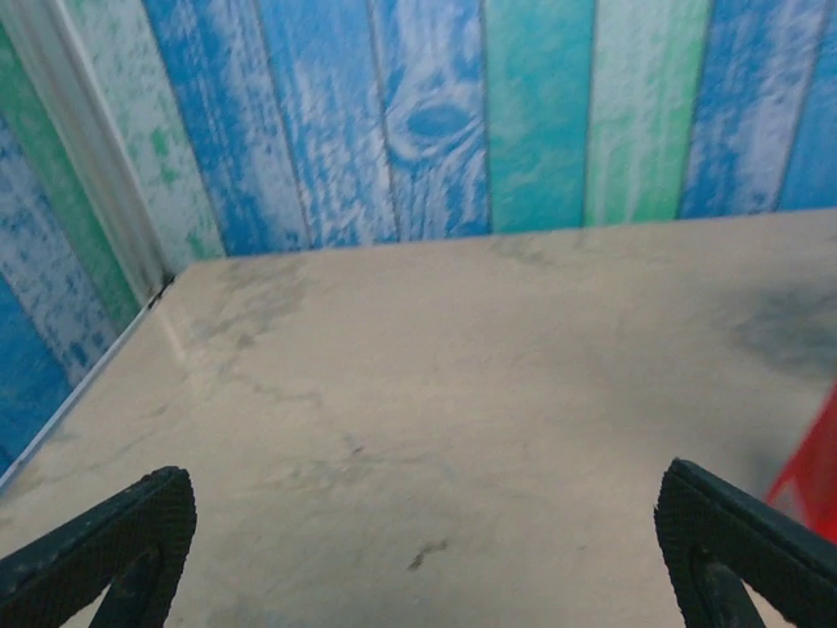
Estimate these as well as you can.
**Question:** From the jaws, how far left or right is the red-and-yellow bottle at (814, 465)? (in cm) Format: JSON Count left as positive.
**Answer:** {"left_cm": -15.7}

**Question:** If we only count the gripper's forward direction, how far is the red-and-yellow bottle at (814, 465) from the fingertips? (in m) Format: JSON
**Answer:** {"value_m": 0.084}

